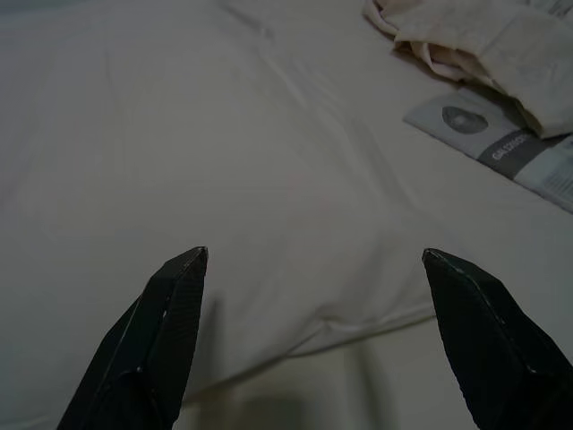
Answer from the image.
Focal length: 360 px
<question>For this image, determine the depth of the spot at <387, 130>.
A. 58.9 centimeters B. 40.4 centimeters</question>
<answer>B</answer>
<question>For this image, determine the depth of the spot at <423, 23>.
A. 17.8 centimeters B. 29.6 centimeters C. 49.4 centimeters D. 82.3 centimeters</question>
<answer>C</answer>
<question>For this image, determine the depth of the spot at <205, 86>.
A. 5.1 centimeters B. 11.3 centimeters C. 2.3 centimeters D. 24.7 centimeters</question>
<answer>D</answer>
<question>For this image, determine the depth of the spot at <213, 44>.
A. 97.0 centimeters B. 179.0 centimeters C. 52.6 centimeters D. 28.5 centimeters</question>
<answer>D</answer>
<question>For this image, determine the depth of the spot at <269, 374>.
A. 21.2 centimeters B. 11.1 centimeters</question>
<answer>A</answer>
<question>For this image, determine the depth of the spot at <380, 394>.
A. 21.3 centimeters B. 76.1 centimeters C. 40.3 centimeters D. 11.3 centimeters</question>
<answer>A</answer>
